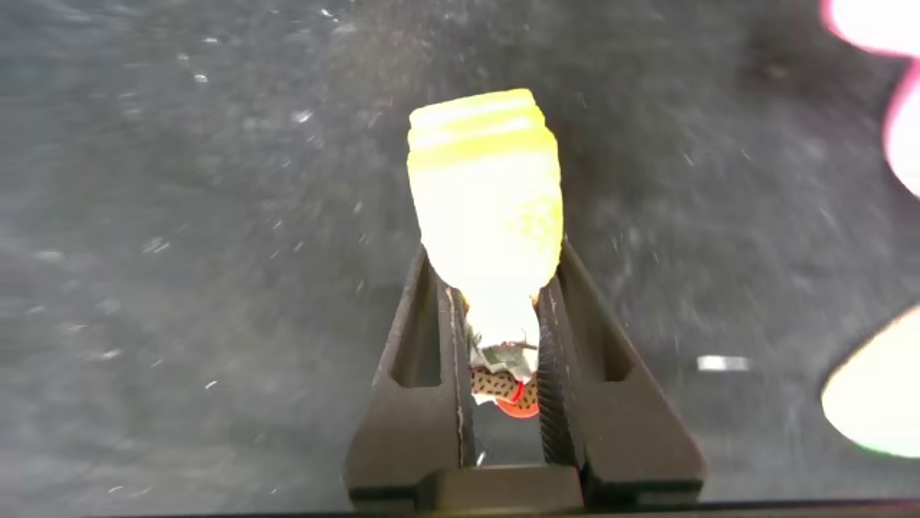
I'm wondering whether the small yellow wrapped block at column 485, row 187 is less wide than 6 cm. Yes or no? Yes
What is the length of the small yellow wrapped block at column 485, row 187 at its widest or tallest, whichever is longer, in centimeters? Roughly 4.9 cm
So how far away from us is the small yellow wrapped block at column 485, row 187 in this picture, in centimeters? Roughly 8.2 cm
